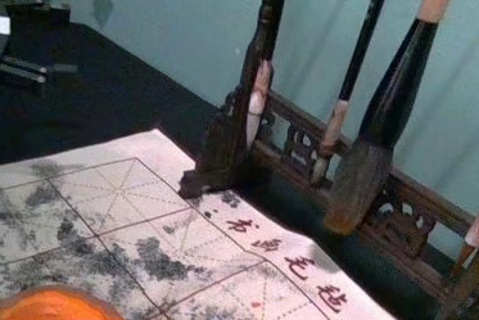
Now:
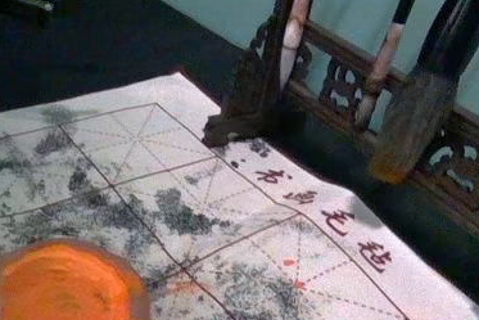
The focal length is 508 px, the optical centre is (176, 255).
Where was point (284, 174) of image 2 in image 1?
[252, 223]
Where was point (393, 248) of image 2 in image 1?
[348, 290]
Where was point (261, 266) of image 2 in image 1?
[231, 308]
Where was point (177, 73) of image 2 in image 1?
[155, 130]
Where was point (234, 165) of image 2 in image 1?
[207, 215]
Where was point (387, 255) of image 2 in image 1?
[342, 296]
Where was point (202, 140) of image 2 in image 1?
[178, 192]
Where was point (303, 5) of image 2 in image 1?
[265, 79]
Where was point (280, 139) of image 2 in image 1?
[248, 191]
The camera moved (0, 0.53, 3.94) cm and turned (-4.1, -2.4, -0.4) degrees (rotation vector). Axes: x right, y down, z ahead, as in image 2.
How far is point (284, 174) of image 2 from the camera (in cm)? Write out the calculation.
Same point in image 1: (252, 223)
Lens distortion: small
With the camera's turn undone = (252, 223) rotated by (4.1, 2.4, 0.4) degrees = (275, 187)
Disparity in y = 187 - 174 = 13 px
Pixels from centre = 187 - 255 = -68 px
Depth = (focal length * move down - pixels from centre * move ahead) / disparity = (508 * 0.53 - (-68) * 3.94) / 13 = (269.24 - (-267.92)) / 13 = 537.16 / 13 = 41.3 cm
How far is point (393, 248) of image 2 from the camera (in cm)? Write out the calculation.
Same point in image 1: (348, 290)
Lens distortion: small
With the camera's turn undone = (348, 290) rotated by (4.1, 2.4, 0.4) degrees = (371, 255)
Disparity in x = 371 - 393 = -22 px
Pixels from centre = 371 - 176 = 195 px
Depth = (focal length * move right - pixels from centre * move ahead) / disparity = (508 * 0 - 195 * 3.94) / (-22) = (0 - 768.3) / (-22) = -768.3 / (-22) = 34.9 cm
